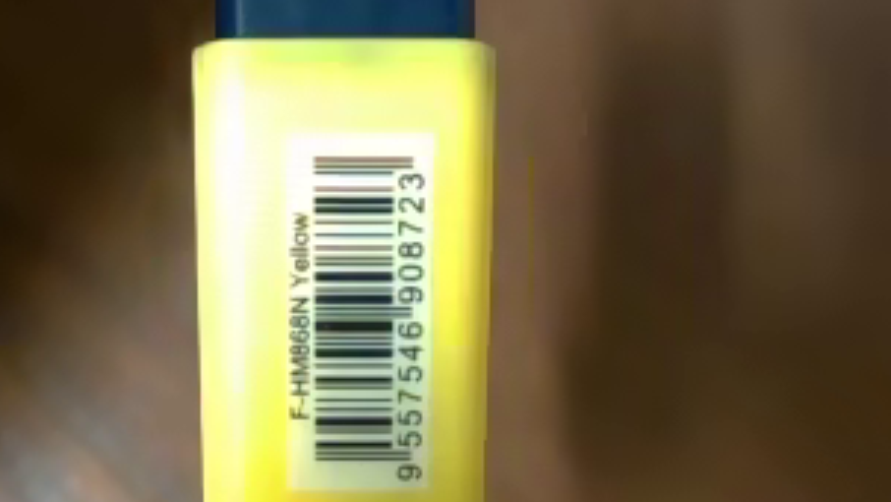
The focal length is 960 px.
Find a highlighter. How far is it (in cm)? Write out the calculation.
Location: (343, 63)
Edge pixels: (202, 392), (485, 392)
Span in the image = 485 - 202 = 283 px
Physical span: about 2.3 cm
Distance from the camera = focal length * physical span / span in the image = 960 * 2.3 / 283 = 7.8 cm
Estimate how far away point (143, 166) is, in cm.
19.6
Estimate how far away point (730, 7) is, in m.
0.20
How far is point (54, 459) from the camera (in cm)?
19.5
